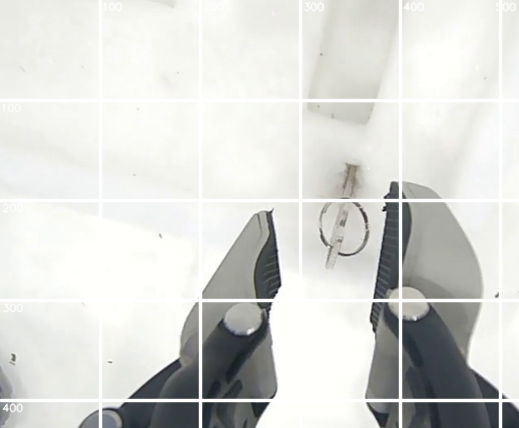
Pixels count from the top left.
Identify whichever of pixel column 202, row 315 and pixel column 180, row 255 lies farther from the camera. Pixel column 180, row 255.
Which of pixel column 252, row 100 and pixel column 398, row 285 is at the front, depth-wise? Pixel column 398, row 285.
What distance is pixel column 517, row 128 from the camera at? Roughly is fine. 121 mm.
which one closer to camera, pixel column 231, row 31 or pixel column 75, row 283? Pixel column 231, row 31.
